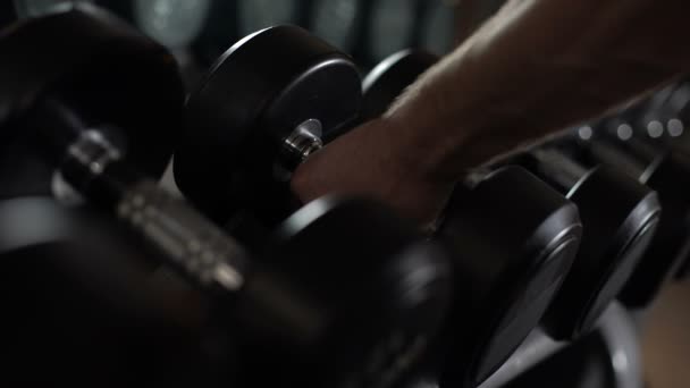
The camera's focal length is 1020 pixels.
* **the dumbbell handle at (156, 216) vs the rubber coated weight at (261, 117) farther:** The rubber coated weight.
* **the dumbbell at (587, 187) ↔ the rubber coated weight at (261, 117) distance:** 25.2 cm.
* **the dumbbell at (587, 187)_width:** 12.7 cm.
